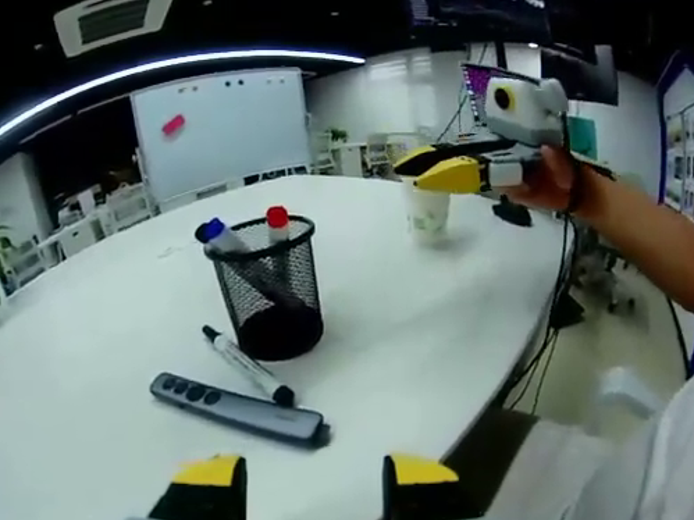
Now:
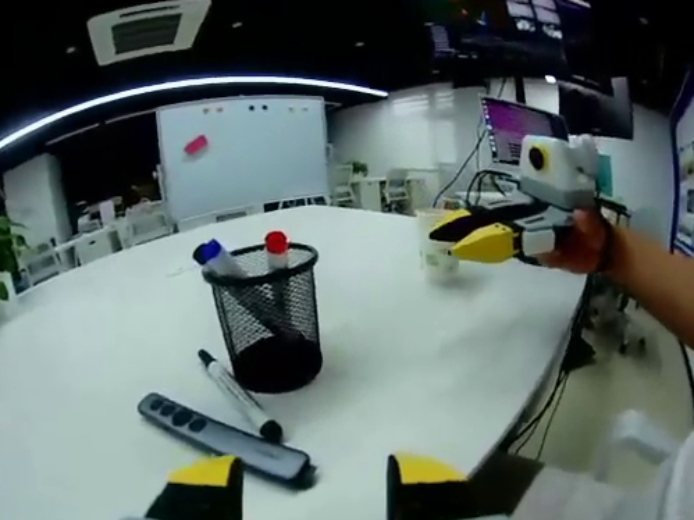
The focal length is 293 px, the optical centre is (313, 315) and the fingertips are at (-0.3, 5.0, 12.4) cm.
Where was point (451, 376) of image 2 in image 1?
[443, 336]
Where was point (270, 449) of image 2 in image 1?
[284, 413]
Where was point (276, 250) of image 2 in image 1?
[277, 224]
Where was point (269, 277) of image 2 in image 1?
[271, 250]
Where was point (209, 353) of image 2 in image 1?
[213, 328]
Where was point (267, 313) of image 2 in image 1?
[271, 284]
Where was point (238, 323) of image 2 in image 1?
[241, 296]
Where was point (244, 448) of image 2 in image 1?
[259, 414]
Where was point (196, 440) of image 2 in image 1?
[212, 412]
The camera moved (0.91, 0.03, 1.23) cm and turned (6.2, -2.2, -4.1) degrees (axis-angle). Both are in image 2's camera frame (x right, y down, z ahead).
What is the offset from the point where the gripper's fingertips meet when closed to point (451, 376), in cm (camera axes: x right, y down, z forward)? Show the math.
Same point in image 1: (443, 336)
Lens distortion: too large to triangulate
Depth by eye: about 22.0 cm
Right of the camera: about 11.4 cm
Down from the camera: about 5.0 cm
From the fingertips = (right, down, depth) - fingertips = (11.4, 5.0, 22.0) - (-0.3, 5.0, 12.4) = (11.7, 0.0, 9.6) cm
If I closed now, would that point be between the fingertips? no
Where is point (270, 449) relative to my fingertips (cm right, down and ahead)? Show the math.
Same point in image 1: (284, 413)
Lens distortion: too large to triangulate
Depth by eye: about 16.3 cm
Right of the camera: about -2.6 cm
Down from the camera: about 8.1 cm
From the fingertips = (right, down, depth) - fingertips = (-2.6, 8.1, 16.3) - (-0.3, 5.0, 12.4) = (-2.3, 3.1, 3.9) cm
If I closed now, would that point be between the fingertips? no
